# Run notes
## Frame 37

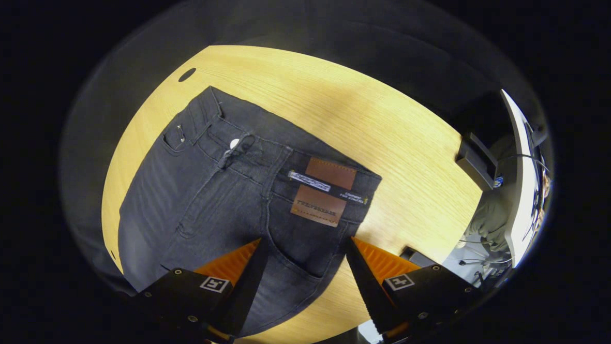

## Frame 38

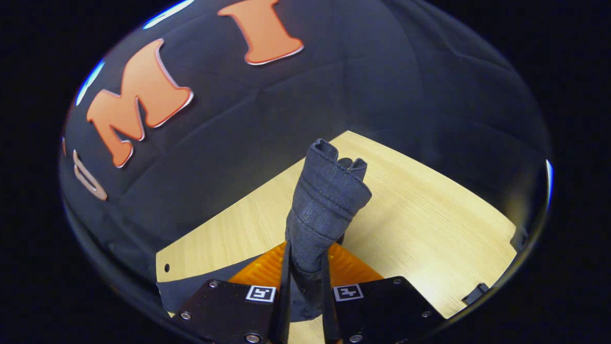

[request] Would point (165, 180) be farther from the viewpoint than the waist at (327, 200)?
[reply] Yep.
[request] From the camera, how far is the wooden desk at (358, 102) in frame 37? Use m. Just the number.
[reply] 0.200
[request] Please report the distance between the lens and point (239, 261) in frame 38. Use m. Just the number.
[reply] 0.352
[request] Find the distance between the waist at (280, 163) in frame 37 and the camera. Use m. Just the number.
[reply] 0.179
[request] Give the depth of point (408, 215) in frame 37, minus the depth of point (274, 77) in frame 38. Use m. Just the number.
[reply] -0.212
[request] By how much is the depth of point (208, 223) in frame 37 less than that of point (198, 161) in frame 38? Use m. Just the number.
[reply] 0.251
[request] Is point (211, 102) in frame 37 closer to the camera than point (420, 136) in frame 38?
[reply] Yep.
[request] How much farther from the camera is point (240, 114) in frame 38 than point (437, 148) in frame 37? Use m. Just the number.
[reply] 0.219
